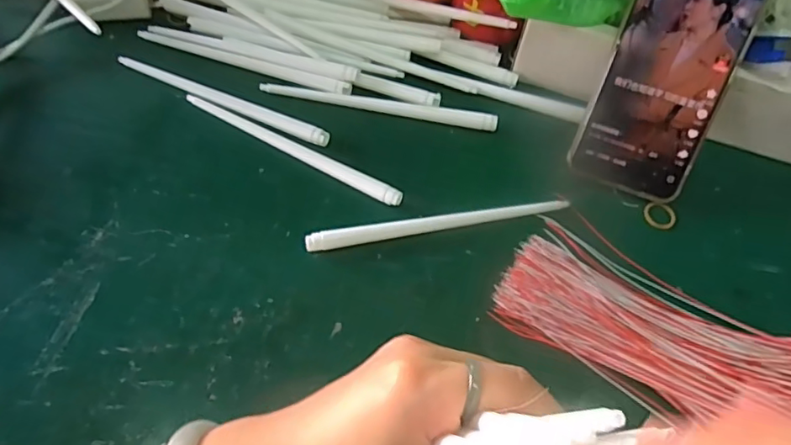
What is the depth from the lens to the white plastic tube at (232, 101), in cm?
41.5
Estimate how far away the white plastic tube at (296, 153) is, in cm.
39.1
